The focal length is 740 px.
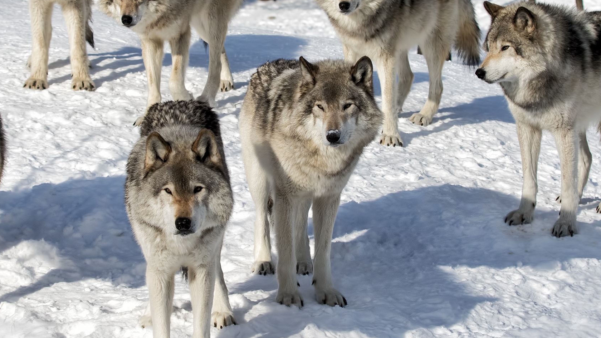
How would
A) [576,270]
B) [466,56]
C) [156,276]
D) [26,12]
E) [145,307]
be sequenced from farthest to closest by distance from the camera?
1. [26,12]
2. [466,56]
3. [576,270]
4. [145,307]
5. [156,276]

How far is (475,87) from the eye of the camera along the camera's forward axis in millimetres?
10694

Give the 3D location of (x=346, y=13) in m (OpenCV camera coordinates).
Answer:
(0.48, -1.61, 7.69)

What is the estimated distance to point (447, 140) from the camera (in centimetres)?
824

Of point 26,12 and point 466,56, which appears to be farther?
point 26,12

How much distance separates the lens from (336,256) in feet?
19.4

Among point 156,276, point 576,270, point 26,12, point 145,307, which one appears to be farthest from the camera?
point 26,12

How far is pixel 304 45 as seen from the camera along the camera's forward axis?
12.2 meters

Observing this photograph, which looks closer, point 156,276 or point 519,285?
point 156,276

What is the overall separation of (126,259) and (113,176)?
1324 millimetres

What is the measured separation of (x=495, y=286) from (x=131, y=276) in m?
2.70

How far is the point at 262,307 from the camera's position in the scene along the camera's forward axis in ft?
16.0

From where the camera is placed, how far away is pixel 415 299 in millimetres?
5239

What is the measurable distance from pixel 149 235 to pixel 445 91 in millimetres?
6857

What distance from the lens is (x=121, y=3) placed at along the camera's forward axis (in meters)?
7.48

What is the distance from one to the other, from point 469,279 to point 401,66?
390 cm

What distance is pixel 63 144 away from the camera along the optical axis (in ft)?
24.3

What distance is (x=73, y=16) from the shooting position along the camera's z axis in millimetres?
8461

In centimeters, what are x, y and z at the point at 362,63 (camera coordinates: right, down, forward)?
(41, -70, 494)

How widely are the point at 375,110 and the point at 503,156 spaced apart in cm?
346

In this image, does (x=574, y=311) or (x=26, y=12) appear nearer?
(x=574, y=311)

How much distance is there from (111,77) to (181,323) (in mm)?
5283

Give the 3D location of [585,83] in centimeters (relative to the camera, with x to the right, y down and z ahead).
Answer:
(237, -71, 627)
